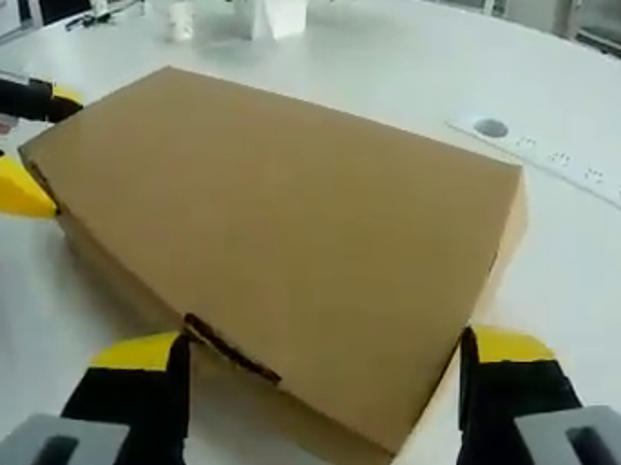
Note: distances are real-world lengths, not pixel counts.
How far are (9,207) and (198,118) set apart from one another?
0.128 metres

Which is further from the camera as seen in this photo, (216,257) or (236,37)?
(236,37)

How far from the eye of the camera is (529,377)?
0.076 m

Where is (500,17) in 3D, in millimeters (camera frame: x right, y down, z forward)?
(1441, -1555, 2254)

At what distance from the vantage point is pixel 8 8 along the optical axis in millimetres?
1358

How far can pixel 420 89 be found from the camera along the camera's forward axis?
451mm

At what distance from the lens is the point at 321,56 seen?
54.8 centimetres

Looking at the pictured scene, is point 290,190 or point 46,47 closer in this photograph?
point 290,190

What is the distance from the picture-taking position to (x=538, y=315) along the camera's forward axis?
0.212m

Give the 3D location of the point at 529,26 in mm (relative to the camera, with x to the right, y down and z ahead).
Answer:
(1660, -1475, 2196)

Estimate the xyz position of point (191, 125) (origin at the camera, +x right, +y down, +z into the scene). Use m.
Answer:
(-0.073, -0.063, 0.217)

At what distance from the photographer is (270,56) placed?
55.6 centimetres

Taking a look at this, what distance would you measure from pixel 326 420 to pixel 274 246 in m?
0.068

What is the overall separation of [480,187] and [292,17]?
594 mm

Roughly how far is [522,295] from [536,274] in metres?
0.025

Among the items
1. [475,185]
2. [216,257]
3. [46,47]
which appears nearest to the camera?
[216,257]

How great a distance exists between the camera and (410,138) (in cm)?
19.2

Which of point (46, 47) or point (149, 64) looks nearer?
point (149, 64)

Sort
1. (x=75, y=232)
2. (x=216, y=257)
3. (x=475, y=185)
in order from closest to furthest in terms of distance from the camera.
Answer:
(x=216, y=257), (x=475, y=185), (x=75, y=232)

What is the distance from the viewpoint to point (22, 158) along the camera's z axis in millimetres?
208

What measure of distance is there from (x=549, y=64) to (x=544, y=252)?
493 millimetres

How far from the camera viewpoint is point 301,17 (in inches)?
24.79

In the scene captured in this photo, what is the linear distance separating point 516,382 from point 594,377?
16.7 cm
